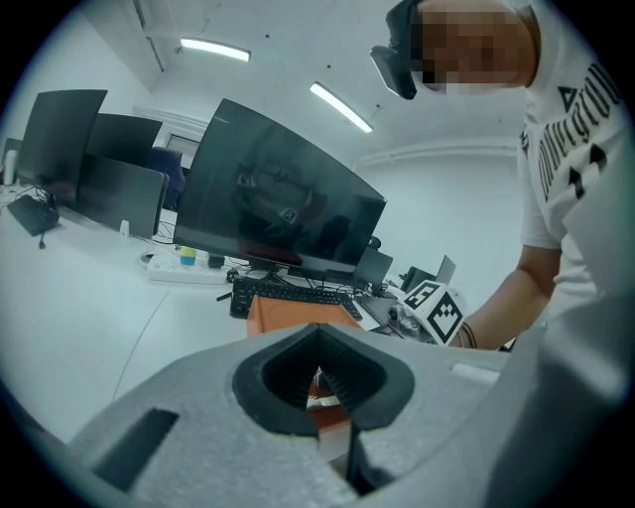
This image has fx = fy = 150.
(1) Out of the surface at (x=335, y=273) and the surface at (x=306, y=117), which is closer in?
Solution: I'd say the surface at (x=335, y=273).
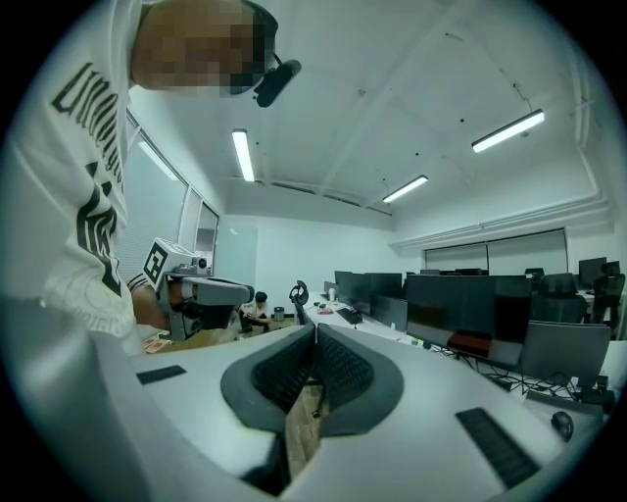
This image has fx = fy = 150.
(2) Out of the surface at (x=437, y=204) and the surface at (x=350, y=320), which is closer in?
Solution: I'd say the surface at (x=350, y=320).
